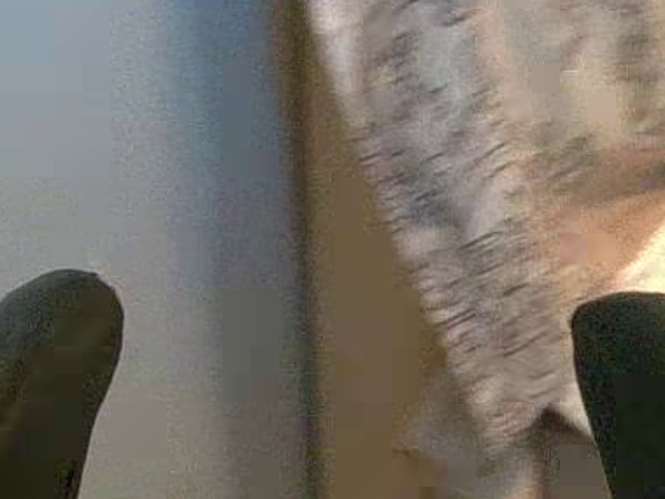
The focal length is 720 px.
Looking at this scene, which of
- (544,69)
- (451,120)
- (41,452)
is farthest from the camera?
(544,69)

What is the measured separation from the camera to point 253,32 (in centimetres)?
45.8

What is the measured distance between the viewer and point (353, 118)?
385 mm

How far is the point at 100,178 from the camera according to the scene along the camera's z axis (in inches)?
16.47

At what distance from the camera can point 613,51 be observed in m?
0.516

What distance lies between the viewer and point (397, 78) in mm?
379

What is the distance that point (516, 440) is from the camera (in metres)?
0.423

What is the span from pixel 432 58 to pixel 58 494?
33.9 cm

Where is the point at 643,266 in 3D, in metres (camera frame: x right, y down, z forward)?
(0.225, 0.012, 0.536)

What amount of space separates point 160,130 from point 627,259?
0.343 m

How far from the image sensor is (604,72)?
509 mm

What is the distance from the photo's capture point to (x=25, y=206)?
0.390 metres

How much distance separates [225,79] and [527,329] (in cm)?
23.9

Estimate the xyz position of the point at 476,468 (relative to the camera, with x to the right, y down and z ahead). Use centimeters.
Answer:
(8.7, 13.3, 44.1)

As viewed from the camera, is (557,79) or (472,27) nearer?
(472,27)

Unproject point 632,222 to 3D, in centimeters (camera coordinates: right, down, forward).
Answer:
(23.0, -2.1, 56.7)

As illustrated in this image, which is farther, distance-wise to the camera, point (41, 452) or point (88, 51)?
point (88, 51)

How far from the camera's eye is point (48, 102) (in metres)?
0.382

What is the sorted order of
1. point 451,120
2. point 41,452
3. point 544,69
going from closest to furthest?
point 41,452 → point 451,120 → point 544,69

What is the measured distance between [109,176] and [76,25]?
3.50 inches

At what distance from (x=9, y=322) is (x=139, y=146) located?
368 mm

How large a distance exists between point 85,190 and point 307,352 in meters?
0.256
